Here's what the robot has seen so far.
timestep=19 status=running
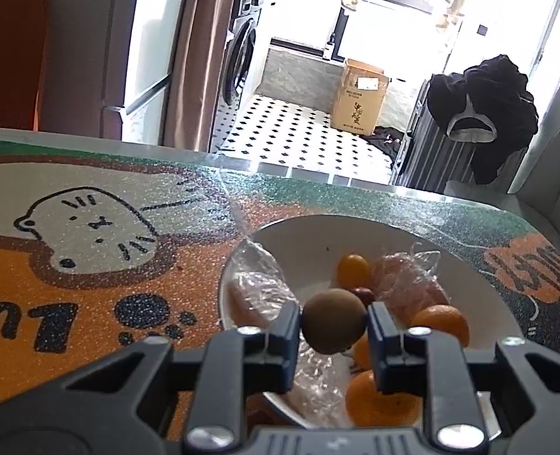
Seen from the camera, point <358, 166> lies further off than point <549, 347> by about 77.9 inches.
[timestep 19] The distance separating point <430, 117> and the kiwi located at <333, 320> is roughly 57.4 inches.
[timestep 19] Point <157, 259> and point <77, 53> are 28.5 inches apart.
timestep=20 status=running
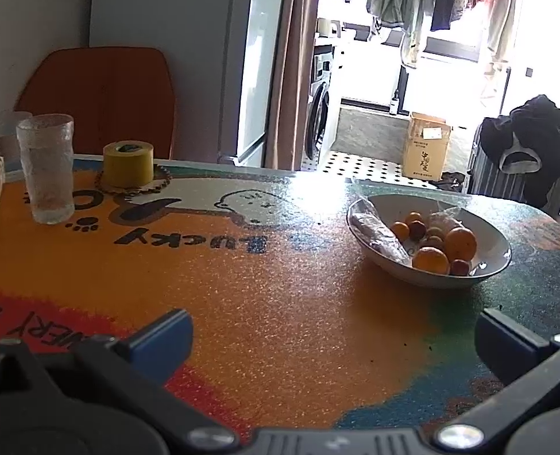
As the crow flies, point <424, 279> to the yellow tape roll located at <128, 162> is 17.2 inches.
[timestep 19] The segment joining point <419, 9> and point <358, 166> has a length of 45.8 inches.
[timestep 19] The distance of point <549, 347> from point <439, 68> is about 99.7 inches.
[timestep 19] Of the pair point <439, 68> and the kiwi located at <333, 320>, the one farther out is point <439, 68>.
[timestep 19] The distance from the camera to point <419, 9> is 93.8 inches.
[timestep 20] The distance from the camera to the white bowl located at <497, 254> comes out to 18.2 inches.
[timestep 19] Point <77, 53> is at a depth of 31.4 inches.
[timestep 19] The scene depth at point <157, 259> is 12.0 inches.
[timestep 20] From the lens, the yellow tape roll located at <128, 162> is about 23.4 inches away.
